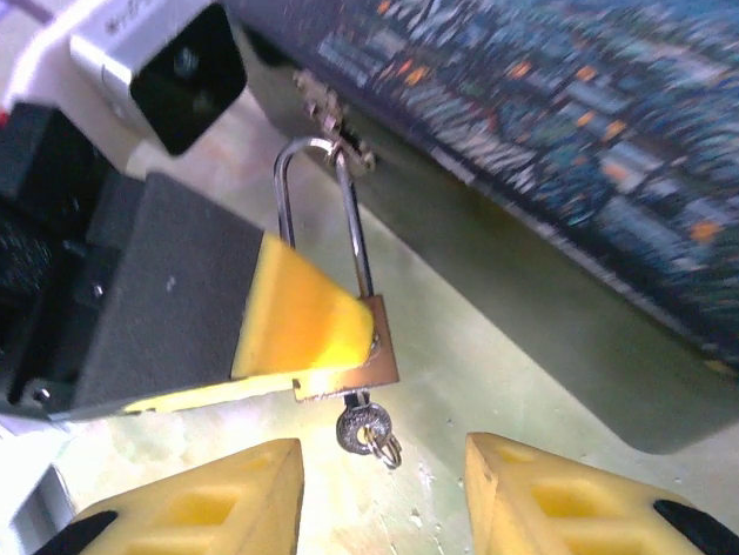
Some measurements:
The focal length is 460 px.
If I'm looking through this camera, how far away is the box clasp seen at 336,131? -> Roughly 12.9 cm.
How far does the box clasp seen at 336,131 sit from the padlock seen at 377,348? -> Roughly 6.2 cm.
For pixel 679,184 and pixel 96,171, which is farther from the camera? -> Pixel 96,171.
what depth is the key seen at 367,428 at -> Roughly 12.7 cm.
